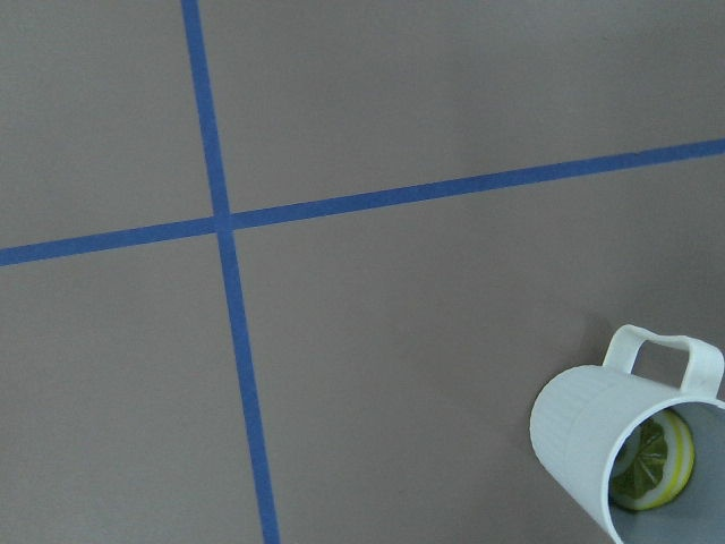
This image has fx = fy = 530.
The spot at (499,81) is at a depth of 33.3 cm.
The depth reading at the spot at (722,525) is 27.2 cm.
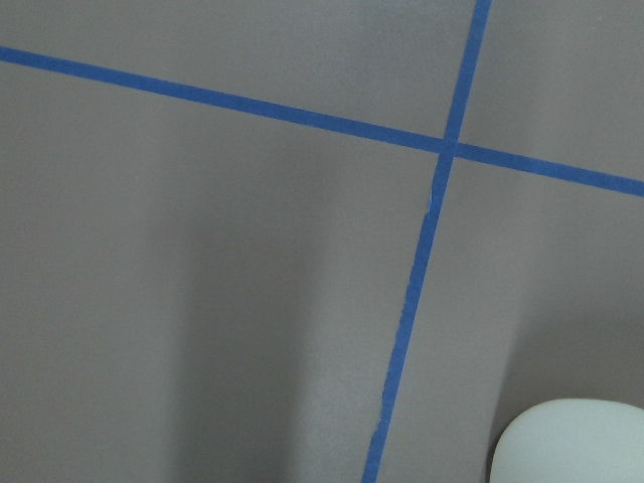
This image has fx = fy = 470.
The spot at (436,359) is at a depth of 32.6 cm.
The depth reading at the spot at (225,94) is 32.4 cm.
